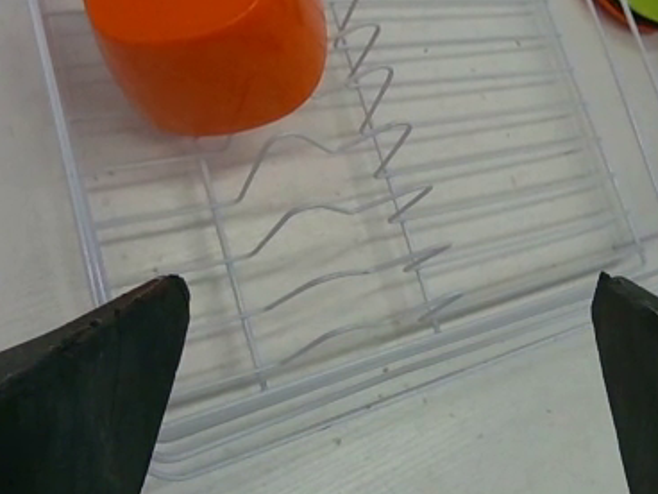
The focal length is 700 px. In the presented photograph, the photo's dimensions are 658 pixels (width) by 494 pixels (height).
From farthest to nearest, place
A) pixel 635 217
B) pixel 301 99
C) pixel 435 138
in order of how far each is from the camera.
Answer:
pixel 635 217, pixel 435 138, pixel 301 99

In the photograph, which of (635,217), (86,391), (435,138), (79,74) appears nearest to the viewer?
(86,391)

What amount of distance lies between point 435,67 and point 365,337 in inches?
7.81

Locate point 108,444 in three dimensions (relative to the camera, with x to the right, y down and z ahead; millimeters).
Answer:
(-36, 33, 123)

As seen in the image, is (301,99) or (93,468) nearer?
(93,468)

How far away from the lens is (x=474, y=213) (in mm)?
468

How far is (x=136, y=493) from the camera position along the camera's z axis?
0.14 meters

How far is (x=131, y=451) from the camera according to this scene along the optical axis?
0.13 m

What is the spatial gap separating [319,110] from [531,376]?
22.3cm

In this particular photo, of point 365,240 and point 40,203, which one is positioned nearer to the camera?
point 40,203

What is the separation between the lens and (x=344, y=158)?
44.1 cm

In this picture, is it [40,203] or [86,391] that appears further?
[40,203]

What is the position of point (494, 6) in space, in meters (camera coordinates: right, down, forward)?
(0.127, -0.185, 0.516)

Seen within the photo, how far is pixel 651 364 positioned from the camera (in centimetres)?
10.4

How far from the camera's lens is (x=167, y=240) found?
15.45 inches

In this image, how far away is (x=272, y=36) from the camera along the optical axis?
0.31 m

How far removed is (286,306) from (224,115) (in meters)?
0.12

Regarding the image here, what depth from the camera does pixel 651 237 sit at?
1.714 ft

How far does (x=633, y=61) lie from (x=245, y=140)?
35.3 centimetres

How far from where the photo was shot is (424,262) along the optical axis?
0.45 meters

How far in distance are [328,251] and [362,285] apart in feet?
0.10

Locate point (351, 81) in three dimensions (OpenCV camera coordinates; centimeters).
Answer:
(1.5, -10.9, 45.6)
